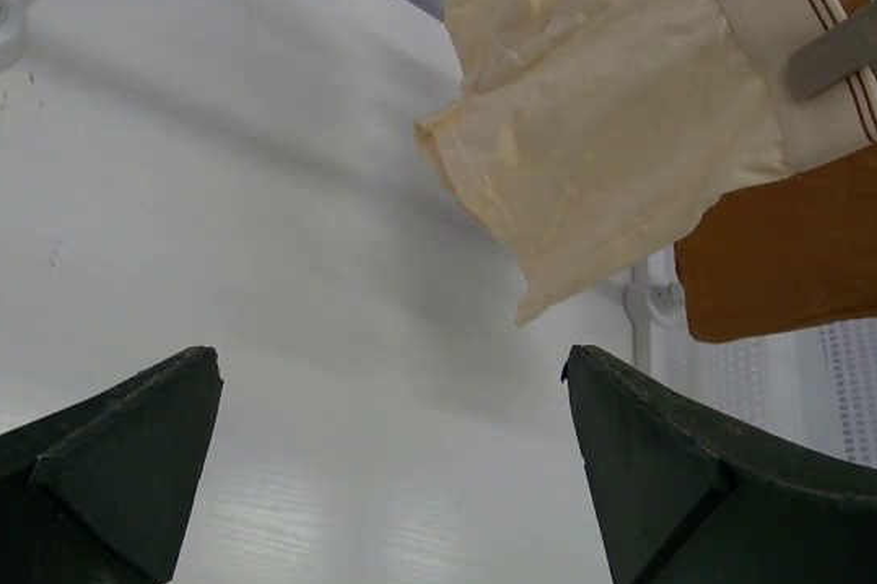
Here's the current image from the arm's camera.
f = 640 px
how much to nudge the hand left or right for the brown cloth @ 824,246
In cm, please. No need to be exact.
26 right
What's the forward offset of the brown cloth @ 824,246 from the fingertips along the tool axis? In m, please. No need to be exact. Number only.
0.19
